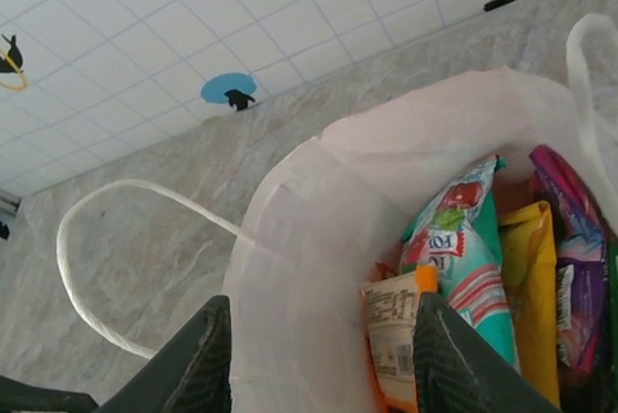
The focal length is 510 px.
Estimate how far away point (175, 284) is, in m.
0.642
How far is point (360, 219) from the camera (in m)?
0.347
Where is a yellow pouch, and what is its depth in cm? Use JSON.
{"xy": [527, 230], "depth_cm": 28.9}
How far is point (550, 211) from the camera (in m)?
0.280
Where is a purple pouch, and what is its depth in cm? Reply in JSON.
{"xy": [581, 228], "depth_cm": 27.6}
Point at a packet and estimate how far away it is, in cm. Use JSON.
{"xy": [392, 299], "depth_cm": 29.4}
